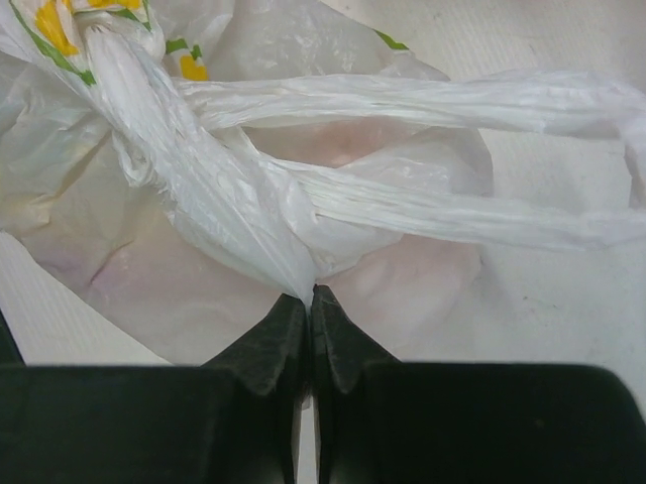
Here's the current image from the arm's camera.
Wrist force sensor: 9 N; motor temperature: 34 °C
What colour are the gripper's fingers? The gripper's fingers are black.
Can you tell me whether point (304, 237) or point (519, 134) is closer to the camera? Answer in a sentence. Weighing point (304, 237) against point (519, 134) for camera distance, the nearer is point (304, 237).
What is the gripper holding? It is holding a twisted part of a white plastic bag.
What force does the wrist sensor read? The wrist force sensor reads 9 N.
Could you estimate how far the free loop handle seen at (548, 101) is from the camera? Round it. Answer in a sentence. The free loop handle seen at (548, 101) has a depth from the camera of 5 in.
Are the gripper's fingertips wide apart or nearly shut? Nearly shut
